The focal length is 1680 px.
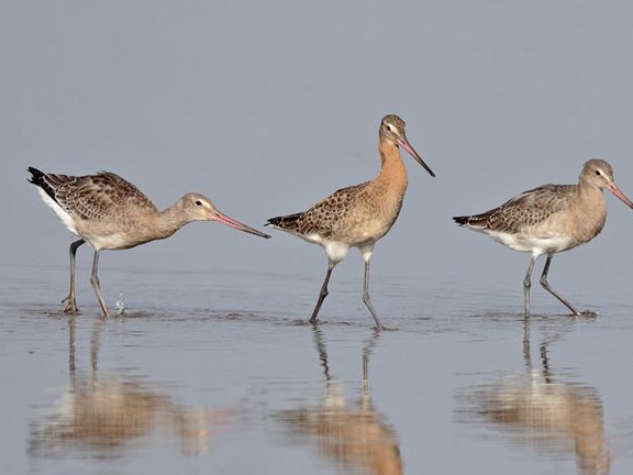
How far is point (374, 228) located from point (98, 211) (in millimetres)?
2437

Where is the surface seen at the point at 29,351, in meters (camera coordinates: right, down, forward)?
(-1.99, 0.79, 11.71)

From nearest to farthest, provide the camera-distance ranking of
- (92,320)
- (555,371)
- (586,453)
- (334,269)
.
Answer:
1. (586,453)
2. (555,371)
3. (92,320)
4. (334,269)

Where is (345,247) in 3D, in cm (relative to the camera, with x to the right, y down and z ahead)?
(25, 9, 1447)

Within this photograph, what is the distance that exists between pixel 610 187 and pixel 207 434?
23.3 feet

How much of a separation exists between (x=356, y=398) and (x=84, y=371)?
74.3 inches

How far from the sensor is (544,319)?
14.2 m

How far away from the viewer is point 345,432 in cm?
955

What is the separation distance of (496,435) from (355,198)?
16.5 ft

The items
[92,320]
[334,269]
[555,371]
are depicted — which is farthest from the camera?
[334,269]

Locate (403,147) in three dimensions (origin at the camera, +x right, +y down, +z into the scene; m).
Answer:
(0.76, -0.77, 14.55)

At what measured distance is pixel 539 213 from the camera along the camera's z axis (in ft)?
51.0

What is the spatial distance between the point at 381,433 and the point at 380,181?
498cm

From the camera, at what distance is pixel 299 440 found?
367 inches

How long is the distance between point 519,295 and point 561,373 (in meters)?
3.96

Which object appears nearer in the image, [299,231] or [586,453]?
[586,453]

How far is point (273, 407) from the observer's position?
1001 centimetres

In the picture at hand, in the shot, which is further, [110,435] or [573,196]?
[573,196]

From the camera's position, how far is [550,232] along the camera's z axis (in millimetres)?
15448

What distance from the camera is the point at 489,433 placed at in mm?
9507

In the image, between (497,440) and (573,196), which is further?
(573,196)

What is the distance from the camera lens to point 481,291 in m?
15.2

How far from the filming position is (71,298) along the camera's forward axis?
14.0m
